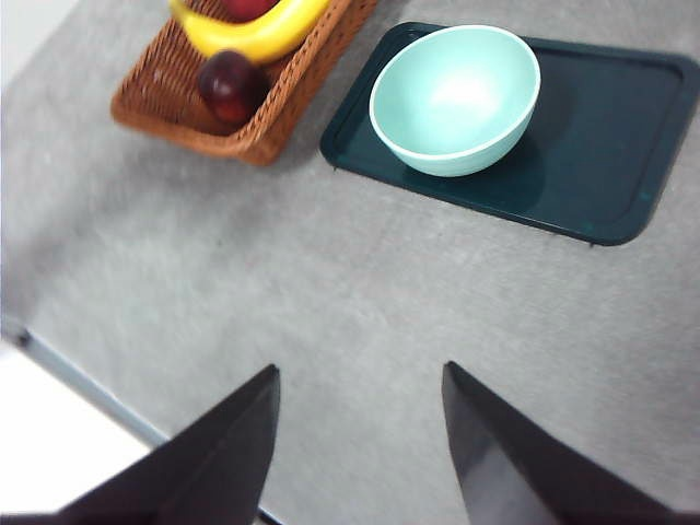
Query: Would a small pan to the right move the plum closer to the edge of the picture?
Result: yes
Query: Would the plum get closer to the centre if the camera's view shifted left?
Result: yes
